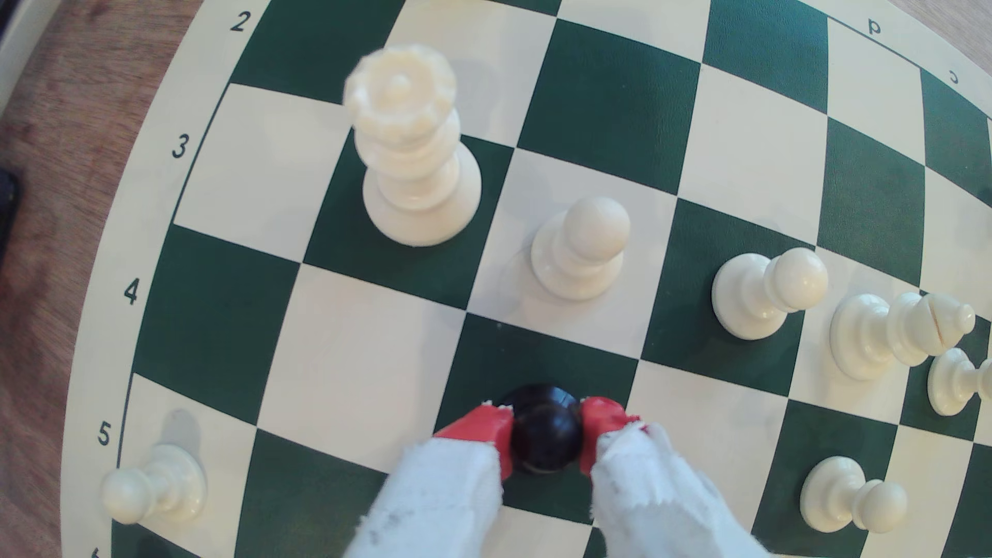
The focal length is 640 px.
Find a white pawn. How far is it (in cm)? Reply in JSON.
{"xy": [582, 246], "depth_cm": 10.7}
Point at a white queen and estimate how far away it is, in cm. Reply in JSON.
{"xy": [414, 156], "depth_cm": 9.5}
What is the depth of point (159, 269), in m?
0.127
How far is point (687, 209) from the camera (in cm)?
13.7
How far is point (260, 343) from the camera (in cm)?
12.7
